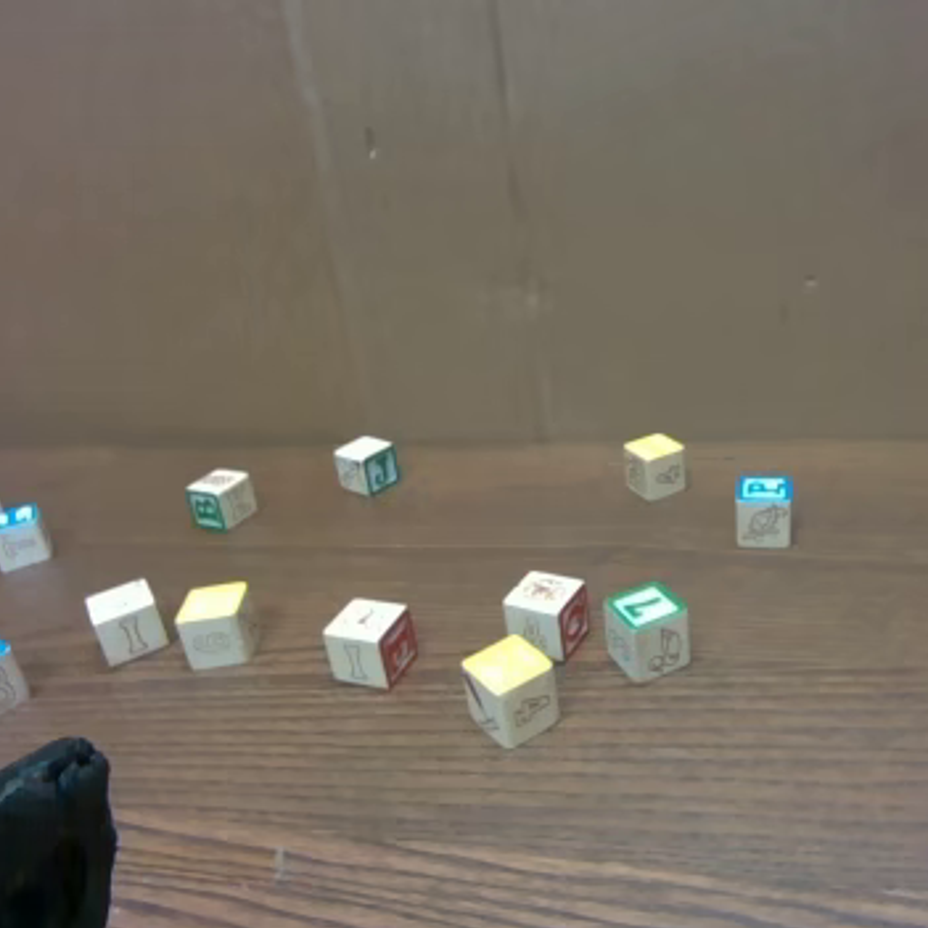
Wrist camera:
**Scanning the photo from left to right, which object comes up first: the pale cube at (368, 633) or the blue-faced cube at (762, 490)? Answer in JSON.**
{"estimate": "the pale cube"}

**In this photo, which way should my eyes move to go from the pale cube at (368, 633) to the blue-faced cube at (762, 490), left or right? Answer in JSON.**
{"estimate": "right"}

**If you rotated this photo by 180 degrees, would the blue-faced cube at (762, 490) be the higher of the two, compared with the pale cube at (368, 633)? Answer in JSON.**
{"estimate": "no"}

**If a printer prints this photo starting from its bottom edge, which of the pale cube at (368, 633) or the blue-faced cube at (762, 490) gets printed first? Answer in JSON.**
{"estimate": "the pale cube"}

